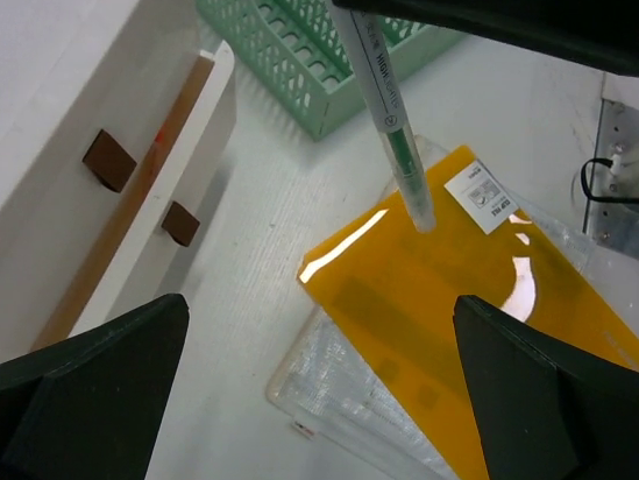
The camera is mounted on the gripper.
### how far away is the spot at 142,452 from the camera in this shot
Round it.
5 in.

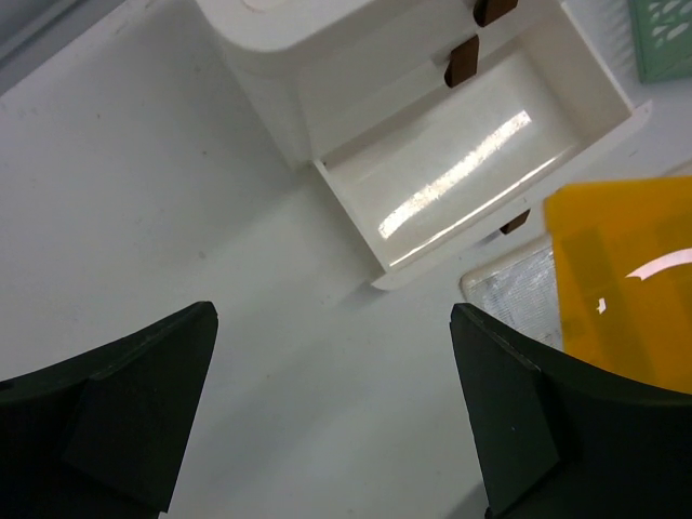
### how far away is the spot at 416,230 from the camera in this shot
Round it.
16 in.

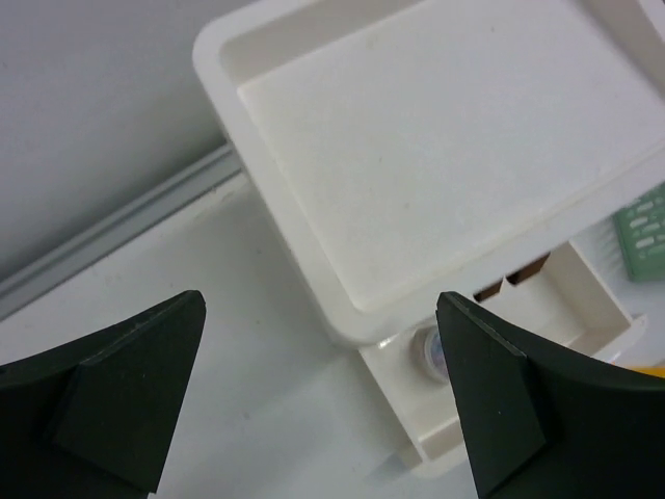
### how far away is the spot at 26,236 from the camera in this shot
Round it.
18 in.

